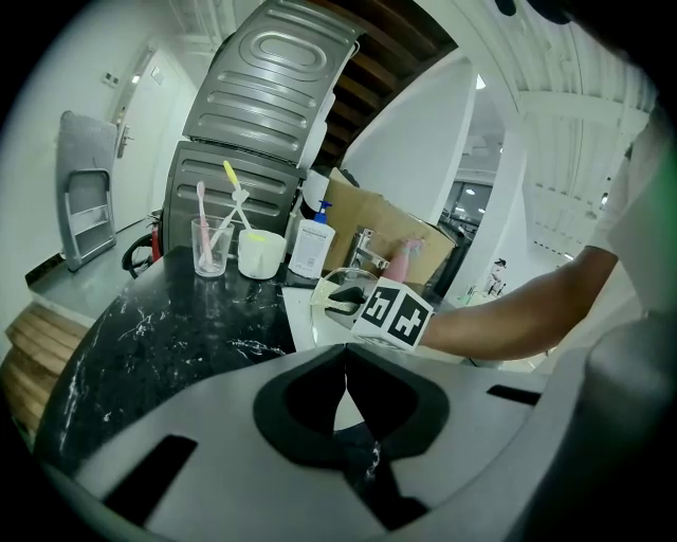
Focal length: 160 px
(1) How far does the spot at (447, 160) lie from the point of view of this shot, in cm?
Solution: 81.1cm from the camera.
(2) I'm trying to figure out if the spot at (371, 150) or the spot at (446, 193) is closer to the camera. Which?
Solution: Pretty sure it's the spot at (446, 193).
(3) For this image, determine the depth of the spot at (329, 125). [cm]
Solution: Depth: 153.5cm.
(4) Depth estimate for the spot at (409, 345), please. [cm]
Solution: Roughly 18.2cm from the viewpoint.
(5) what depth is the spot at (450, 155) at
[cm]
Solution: 79.4cm, roughly.
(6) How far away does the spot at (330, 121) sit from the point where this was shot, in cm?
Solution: Looks like 151.1cm.
